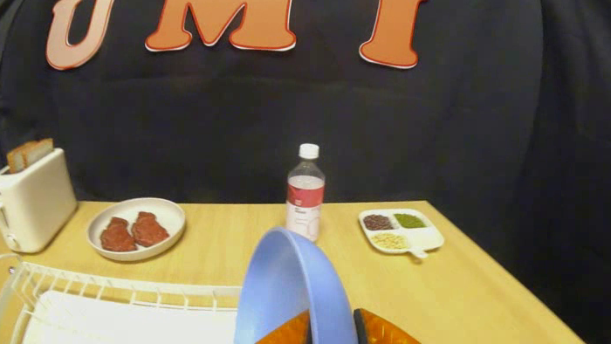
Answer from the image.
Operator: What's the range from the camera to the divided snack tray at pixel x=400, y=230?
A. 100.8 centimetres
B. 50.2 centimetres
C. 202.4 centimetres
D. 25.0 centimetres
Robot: B.
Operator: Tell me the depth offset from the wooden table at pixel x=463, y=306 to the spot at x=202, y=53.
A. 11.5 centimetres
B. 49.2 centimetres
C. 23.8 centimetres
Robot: C.
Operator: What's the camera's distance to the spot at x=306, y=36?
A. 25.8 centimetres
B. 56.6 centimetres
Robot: B.
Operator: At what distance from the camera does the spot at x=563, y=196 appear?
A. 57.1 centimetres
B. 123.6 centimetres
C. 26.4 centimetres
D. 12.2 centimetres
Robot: A.
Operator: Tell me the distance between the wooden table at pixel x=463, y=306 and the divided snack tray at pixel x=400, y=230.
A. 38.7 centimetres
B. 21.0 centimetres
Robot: B.
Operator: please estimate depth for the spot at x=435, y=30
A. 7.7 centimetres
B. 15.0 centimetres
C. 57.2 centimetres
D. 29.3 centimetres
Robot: C.
